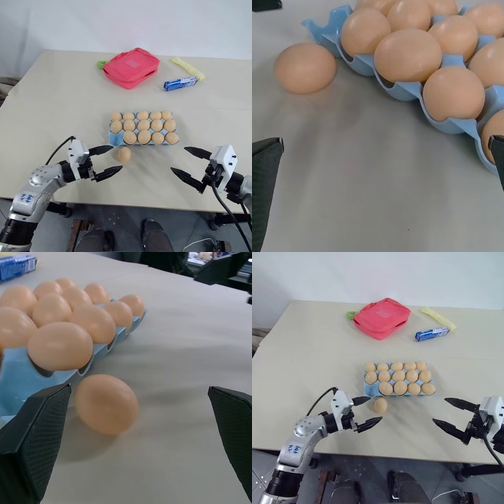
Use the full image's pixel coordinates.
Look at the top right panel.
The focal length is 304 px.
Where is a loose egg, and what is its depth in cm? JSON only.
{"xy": [305, 67], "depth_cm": 24.2}
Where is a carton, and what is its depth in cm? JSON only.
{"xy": [332, 22], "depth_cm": 30.8}
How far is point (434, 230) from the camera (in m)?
0.170
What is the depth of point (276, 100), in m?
0.254
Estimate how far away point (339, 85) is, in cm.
26.8
